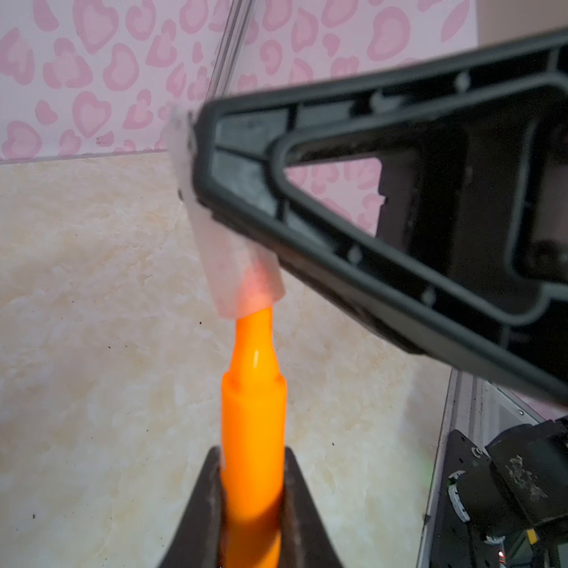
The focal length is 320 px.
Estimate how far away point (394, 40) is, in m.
0.546
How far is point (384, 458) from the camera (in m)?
0.394
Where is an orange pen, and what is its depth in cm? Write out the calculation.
Position in the image: (252, 466)
Edge pixels: (221, 437), (284, 438)
Apparent span = √((284 − 221)² + (438 − 437)²) = 63 px
True span ≈ 1.4 cm
Depth = focal length × true span ÷ apparent span = 320 × 1.4 ÷ 63 = 7.1 cm
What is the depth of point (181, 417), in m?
0.329
